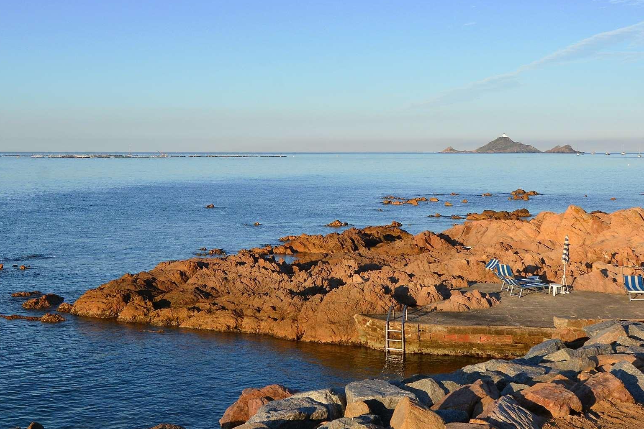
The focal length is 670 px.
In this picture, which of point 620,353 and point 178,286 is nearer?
point 620,353

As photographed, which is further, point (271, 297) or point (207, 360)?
point (271, 297)

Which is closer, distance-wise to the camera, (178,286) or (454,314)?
(454,314)

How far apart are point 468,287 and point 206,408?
12491mm

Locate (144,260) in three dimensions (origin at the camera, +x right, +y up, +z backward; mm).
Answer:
(-11724, -3076, -43301)

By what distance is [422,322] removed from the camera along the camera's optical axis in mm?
23633

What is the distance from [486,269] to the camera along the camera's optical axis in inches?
1152

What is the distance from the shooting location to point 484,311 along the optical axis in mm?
24042

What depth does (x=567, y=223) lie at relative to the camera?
1348 inches

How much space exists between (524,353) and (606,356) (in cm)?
669

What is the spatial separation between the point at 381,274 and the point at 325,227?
1488 inches

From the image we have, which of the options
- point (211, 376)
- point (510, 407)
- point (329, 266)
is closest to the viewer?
point (510, 407)

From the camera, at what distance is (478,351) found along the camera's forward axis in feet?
74.1

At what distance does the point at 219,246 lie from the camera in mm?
51175

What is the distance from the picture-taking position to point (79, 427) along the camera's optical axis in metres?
17.5

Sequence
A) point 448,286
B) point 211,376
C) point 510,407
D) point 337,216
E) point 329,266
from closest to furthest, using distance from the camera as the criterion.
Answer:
point 510,407
point 211,376
point 448,286
point 329,266
point 337,216

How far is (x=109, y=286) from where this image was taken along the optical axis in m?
31.5

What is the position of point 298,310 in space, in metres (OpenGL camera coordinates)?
(-1.03, -4.00, -28.07)

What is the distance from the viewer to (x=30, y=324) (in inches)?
1102

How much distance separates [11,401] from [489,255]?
20.8 metres

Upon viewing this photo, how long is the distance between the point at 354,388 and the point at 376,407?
0.68m

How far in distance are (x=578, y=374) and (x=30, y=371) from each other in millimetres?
17031

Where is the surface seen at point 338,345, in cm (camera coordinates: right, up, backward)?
(56, -491, -2558)
